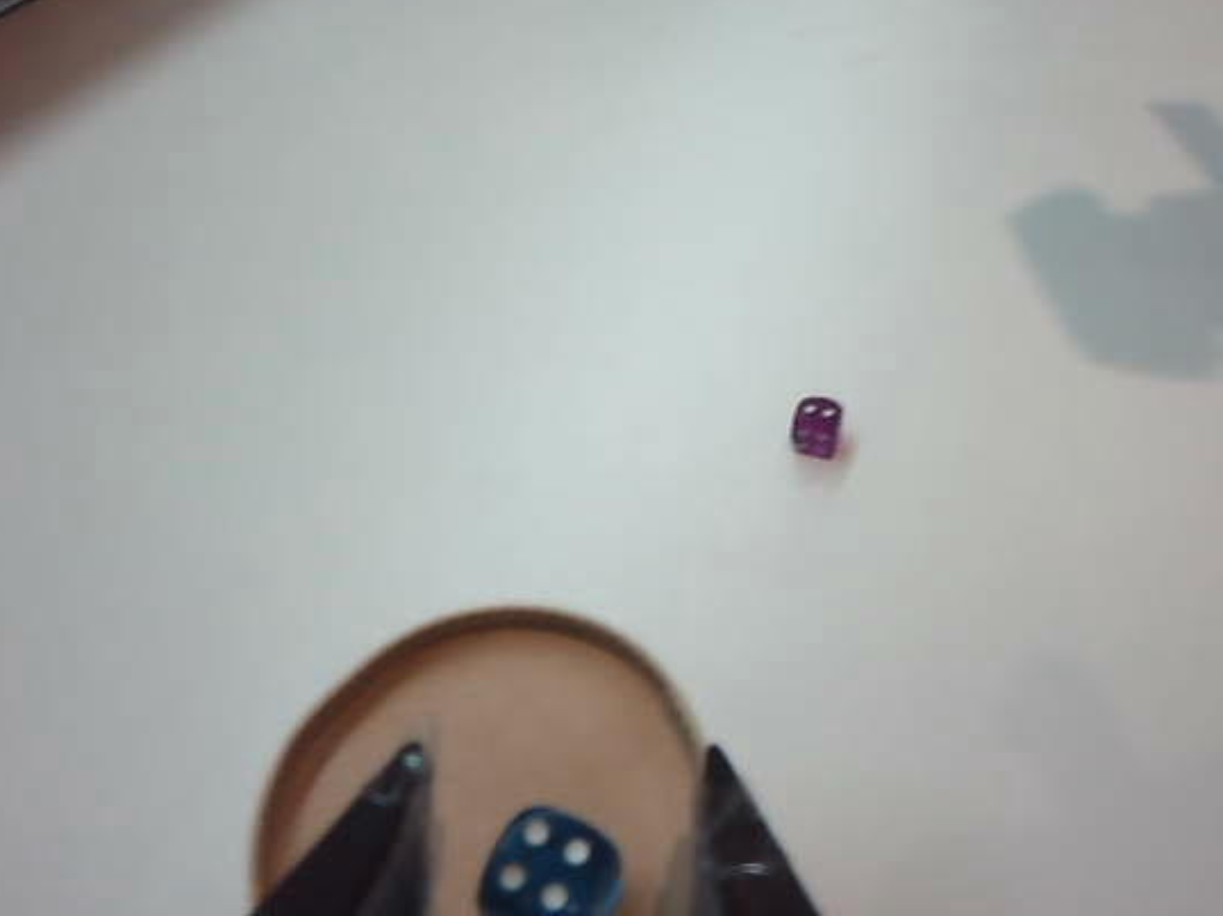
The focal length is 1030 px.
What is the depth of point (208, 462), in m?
0.29
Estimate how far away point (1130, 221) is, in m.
0.34
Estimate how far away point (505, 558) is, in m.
0.26
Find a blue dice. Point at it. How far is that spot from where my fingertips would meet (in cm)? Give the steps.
Where the fingertips would meet: pixel (559, 787), depth ≈ 9.5 cm
Blue dice: pixel (553, 864), depth ≈ 10.9 cm
Ahead = object depth − fingertip depth = 10.9 − 9.5 = 1.4 cm
Right of the fingertips ≈ -0.2 cm
Down from the fingertips ≈ 1.4 cm
Straight-line distance = √(ahead² + right² + down²) = √(1.4² + (-0.2)² + 1.4²) = 2.0 cm
